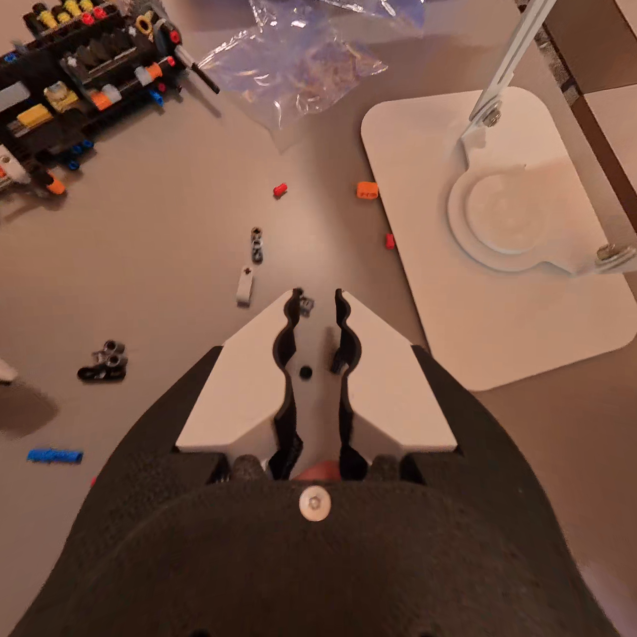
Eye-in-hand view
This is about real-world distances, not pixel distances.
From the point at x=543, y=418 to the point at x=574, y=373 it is 42 millimetres.
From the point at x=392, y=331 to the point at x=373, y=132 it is 182 millimetres.
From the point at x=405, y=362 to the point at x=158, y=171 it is 205 millimetres.
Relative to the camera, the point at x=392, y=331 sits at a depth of 102 millimetres.
